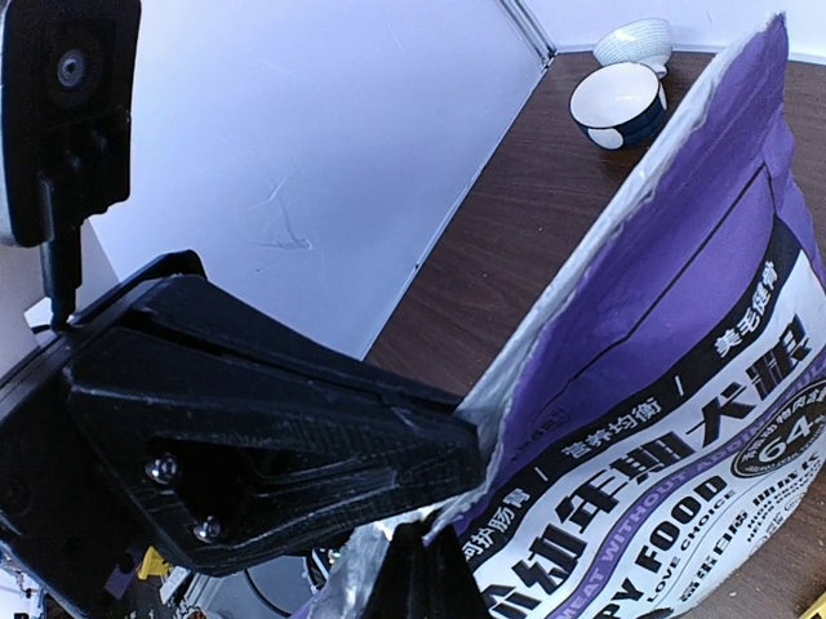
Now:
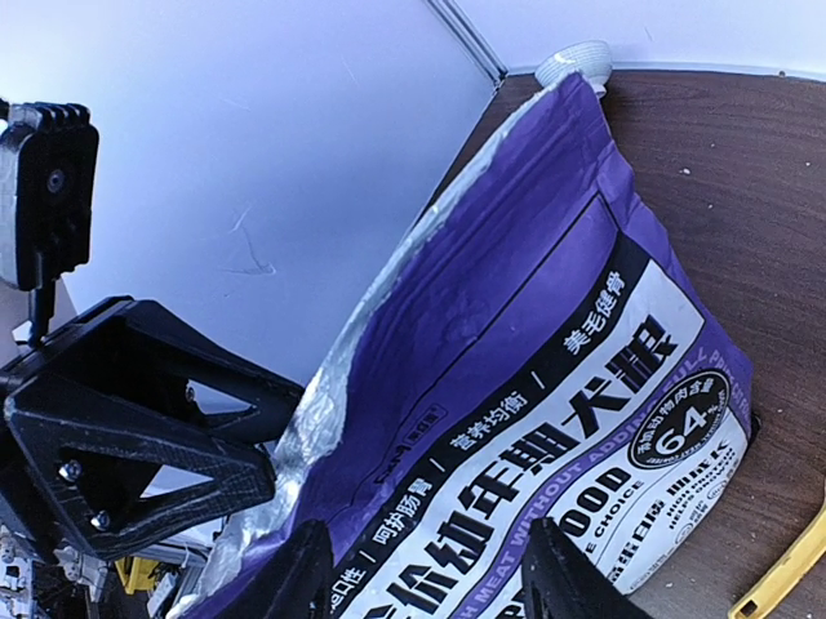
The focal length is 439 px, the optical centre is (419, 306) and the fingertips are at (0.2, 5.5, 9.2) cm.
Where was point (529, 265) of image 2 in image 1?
[690, 247]
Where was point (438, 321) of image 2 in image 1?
[592, 314]
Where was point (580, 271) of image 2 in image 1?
[742, 259]
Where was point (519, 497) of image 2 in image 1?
[617, 508]
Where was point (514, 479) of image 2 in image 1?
[617, 488]
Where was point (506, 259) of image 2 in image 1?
[669, 240]
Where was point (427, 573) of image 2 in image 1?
[510, 593]
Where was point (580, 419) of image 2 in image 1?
[705, 428]
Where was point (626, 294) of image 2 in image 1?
[778, 289]
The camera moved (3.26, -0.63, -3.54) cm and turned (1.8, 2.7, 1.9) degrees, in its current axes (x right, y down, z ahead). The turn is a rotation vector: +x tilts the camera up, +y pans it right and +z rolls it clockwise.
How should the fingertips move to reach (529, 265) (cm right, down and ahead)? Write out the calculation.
Match in image 1: (690, 247)
Lens distortion: too large to triangulate
Depth by eye: about 13.3 cm
Right of the camera = (x - centre x) * depth / focal length = (529 - 419) * 13.3 / 439 = 3.3 cm
Down from the camera = (y - centre y) * depth / focal length = (265 - 306) * 13.3 / 439 = -1.2 cm
Offset = (right, down, depth) - fingertips = (3.3, -1.2, 13.3) - (0.2, 5.5, 9.2) = (3.1, -6.7, 4.1) cm
Between the fingers? no
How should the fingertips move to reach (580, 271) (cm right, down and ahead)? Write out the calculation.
Match in image 1: (742, 259)
Lens distortion: too large to triangulate
Depth by eye: about 13.7 cm
Right of the camera: about 5.3 cm
Down from the camera: about -1.2 cm
Offset = (right, down, depth) - fingertips = (5.3, -1.2, 13.7) - (0.2, 5.5, 9.2) = (5.1, -6.7, 4.5) cm
Between the fingers? no
